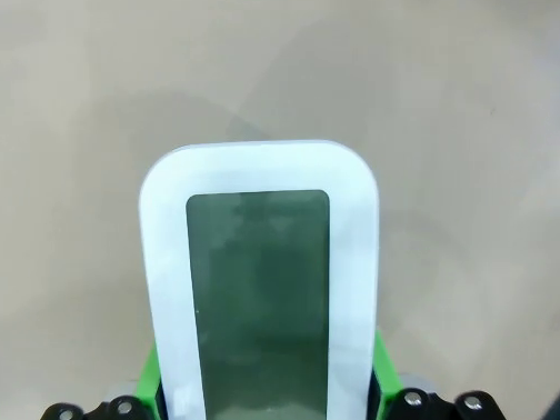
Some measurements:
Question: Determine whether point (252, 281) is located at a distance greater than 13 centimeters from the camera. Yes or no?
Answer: no

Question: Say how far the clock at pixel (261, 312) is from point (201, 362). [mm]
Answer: 23 millimeters

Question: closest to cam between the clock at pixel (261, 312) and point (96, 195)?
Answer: the clock at pixel (261, 312)

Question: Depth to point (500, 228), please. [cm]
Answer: 19.5 centimeters

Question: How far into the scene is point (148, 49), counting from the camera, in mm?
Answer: 177 millimeters

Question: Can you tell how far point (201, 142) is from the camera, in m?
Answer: 0.183 meters

